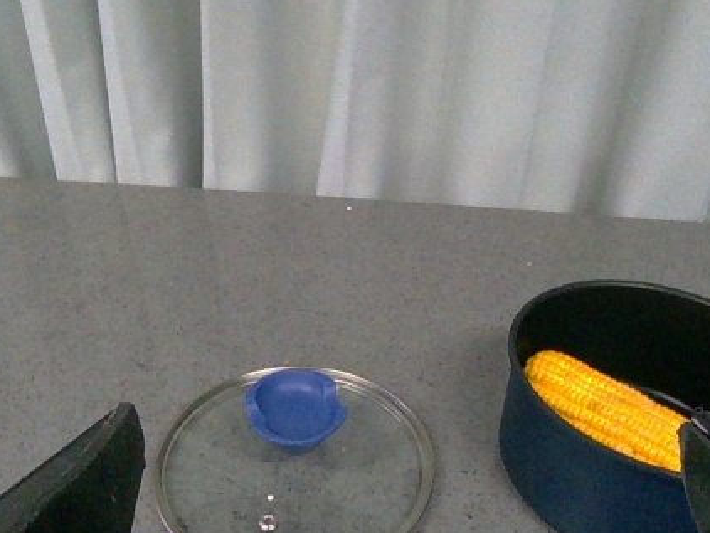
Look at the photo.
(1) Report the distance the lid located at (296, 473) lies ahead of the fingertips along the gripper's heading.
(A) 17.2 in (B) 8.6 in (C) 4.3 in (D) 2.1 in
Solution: (B)
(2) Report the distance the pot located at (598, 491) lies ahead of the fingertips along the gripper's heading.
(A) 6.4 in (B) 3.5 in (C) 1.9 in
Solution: (A)
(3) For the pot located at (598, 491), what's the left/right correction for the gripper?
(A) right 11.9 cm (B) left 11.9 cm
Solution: (A)
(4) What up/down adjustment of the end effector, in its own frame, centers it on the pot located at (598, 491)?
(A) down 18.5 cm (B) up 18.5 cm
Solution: (A)
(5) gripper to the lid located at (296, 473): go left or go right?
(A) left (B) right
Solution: (A)
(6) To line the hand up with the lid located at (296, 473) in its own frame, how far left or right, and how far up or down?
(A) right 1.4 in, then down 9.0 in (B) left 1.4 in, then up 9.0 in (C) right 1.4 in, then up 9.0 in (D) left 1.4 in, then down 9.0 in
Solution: (D)
